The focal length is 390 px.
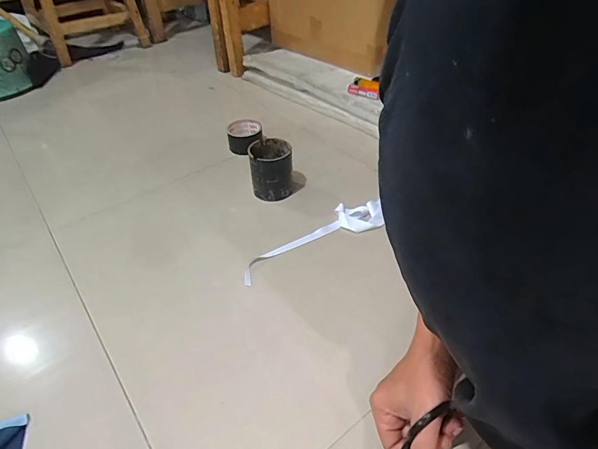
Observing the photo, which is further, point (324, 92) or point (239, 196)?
point (324, 92)

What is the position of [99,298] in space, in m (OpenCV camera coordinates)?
(-0.295, 0.110, 0.583)

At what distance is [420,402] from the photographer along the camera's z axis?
0.39 meters

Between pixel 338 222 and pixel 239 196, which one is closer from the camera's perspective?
pixel 338 222

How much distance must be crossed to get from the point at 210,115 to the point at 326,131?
1.062 ft

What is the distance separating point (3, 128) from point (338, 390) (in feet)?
3.34

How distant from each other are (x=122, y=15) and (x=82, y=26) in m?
0.13

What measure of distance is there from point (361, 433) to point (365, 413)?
0.081 ft

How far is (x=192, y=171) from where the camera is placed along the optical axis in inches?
33.42

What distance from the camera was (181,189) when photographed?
811mm

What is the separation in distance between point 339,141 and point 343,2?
37.2cm

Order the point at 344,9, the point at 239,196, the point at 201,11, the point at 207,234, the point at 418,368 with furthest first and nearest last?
the point at 201,11
the point at 344,9
the point at 239,196
the point at 207,234
the point at 418,368

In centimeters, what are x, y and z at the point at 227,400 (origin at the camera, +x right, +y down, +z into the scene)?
(-8.7, 21.4, 47.9)

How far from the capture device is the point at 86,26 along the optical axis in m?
1.33

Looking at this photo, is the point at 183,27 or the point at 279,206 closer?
the point at 279,206

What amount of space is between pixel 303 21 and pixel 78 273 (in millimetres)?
932

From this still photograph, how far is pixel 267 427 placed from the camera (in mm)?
464

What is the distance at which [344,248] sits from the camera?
674 mm

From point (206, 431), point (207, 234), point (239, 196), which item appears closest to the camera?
point (206, 431)

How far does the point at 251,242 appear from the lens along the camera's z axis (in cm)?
68.7

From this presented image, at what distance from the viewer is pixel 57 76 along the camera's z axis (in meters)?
1.17

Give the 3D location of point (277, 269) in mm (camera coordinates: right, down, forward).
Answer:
(-34, 73, 640)

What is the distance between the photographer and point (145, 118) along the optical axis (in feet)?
3.46
